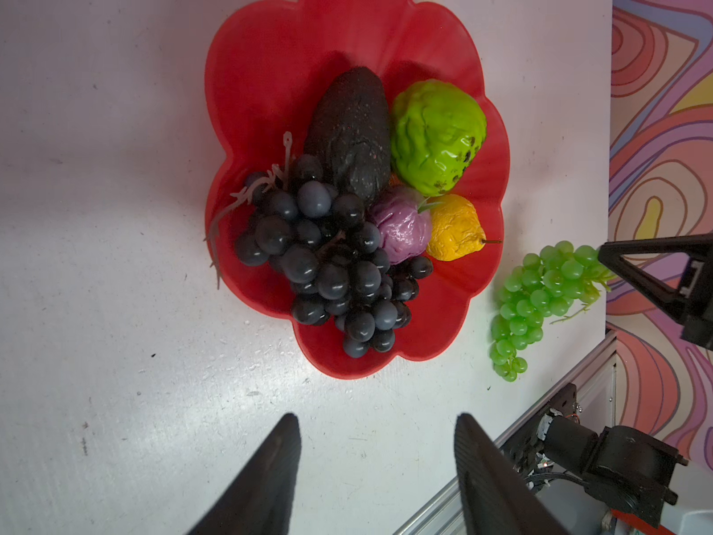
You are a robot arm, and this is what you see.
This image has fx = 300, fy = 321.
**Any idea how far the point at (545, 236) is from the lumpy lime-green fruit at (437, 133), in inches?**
12.0

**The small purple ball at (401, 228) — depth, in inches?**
8.2

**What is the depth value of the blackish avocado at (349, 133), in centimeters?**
17.8

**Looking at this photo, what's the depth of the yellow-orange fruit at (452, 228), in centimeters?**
23.4

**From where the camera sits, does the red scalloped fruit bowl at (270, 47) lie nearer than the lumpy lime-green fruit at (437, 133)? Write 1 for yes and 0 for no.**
1

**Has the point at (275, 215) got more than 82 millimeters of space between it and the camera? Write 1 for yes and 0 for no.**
1

